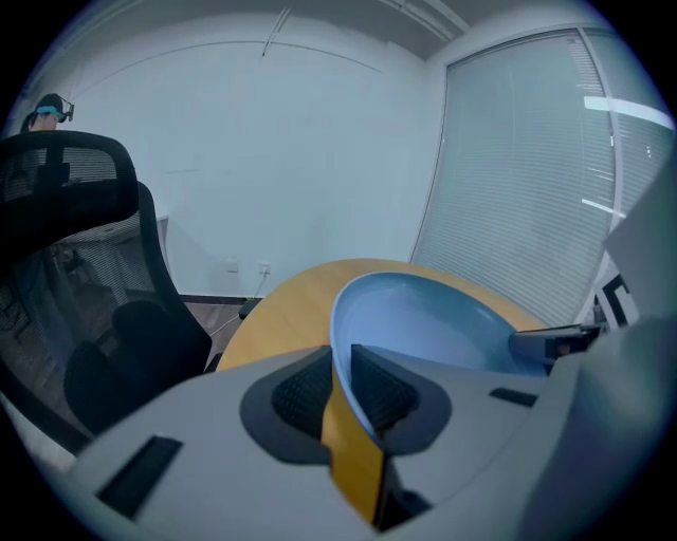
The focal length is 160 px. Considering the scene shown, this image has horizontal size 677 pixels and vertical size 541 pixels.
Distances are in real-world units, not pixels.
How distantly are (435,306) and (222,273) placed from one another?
1.362 m

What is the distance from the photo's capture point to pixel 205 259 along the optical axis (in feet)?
3.280

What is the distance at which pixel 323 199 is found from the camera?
1.009 metres

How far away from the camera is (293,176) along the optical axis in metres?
0.910

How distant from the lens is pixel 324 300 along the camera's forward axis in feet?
1.008

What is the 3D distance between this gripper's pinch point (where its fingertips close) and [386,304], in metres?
0.091

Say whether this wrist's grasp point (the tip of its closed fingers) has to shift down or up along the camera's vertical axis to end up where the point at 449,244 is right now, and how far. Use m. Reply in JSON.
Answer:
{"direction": "up", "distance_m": 0.206}

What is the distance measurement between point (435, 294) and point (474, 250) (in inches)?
31.03

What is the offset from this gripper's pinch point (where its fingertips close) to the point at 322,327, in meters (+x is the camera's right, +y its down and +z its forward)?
(-0.033, 0.037, 0.128)

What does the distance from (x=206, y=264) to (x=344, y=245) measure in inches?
42.34

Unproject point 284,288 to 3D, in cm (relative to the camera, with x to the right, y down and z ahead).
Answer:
(-11.3, 4.1, 32.0)

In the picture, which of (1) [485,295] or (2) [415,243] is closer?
(1) [485,295]

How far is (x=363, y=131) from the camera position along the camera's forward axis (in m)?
0.854

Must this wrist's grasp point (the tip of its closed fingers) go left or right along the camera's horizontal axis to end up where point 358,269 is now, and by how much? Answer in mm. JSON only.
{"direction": "right", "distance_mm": 56}

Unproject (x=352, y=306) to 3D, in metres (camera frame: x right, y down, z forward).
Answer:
(0.016, 0.040, 0.166)

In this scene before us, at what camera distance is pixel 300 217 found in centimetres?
103.6

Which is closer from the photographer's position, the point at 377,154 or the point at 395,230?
the point at 377,154

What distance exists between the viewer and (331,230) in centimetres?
111.5

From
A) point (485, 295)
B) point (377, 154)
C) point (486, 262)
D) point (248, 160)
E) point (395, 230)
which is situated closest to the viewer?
point (485, 295)

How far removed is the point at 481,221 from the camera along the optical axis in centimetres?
65.0

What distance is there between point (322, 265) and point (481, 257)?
81.6 cm

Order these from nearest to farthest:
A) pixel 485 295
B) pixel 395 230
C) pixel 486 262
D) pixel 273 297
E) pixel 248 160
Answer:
pixel 273 297, pixel 485 295, pixel 486 262, pixel 248 160, pixel 395 230

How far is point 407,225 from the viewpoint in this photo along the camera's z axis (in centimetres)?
113.8

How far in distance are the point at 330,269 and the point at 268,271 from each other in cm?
87.1

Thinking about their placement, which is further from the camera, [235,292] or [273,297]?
[235,292]

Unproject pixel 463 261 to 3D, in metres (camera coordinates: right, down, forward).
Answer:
(0.711, -0.044, 0.764)

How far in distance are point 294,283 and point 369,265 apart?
11.92 inches
